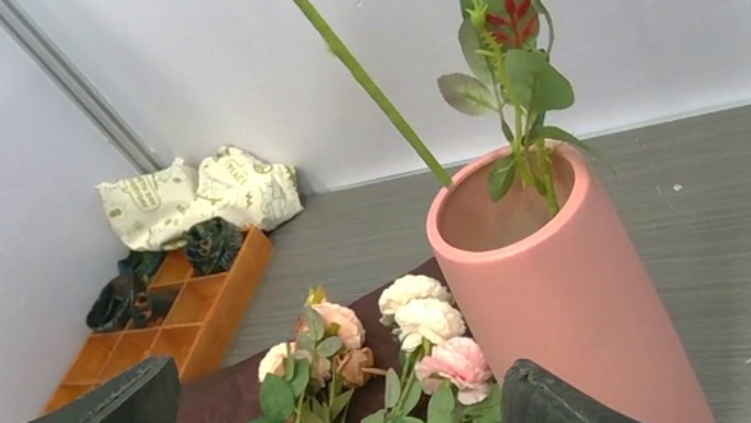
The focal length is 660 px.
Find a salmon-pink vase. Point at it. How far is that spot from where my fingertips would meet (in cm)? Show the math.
Where the fingertips would meet: pixel (334, 373), depth ~ 14.9 cm
Salmon-pink vase: pixel (551, 283), depth ~ 31.4 cm
Forward = object depth - fingertip depth = 31.4 - 14.9 = 16.5 cm
Right of the fingertips ~ 10.0 cm
Down from the fingertips ~ -2.3 cm
Straight-line distance = sqrt(forward**2 + right**2 + down**2) = sqrt(16.5**2 + 10.0**2 + (-2.3)**2) = 19.4 cm
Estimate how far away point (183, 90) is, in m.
0.944
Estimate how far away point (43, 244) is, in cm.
94.4
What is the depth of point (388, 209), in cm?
87.1
